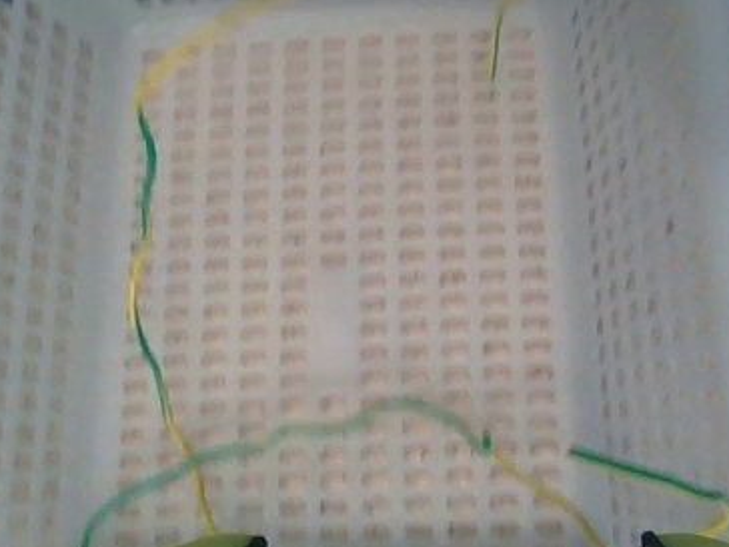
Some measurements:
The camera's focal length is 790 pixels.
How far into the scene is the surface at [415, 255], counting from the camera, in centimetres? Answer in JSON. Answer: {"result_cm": 31.3}
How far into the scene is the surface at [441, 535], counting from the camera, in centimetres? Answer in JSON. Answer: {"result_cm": 28.4}
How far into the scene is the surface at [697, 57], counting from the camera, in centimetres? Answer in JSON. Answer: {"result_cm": 21.1}
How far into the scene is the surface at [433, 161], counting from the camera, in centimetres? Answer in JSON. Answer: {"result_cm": 31.8}
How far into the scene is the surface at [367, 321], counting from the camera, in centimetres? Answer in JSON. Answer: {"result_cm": 30.7}
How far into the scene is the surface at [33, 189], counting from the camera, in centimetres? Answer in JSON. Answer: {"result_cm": 30.4}
